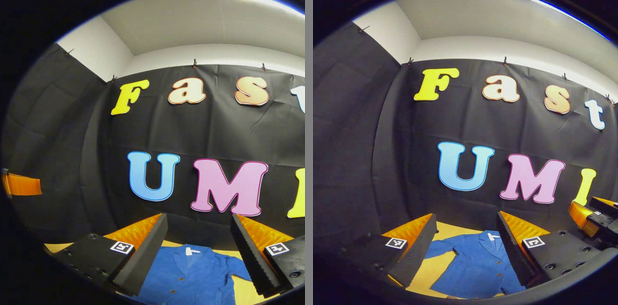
d_depth(point <129, 128>, the white tag at <190, 251>) (mm)	291
range the white tag at <190, 251> to point <129, 128> (mm)	881
farthest of point <104, 220> and point <244, 118>	point <104, 220>
point <134, 174> camera depth (mm)	761
point <104, 220> to point <290, 204> straight line (mm)	1165
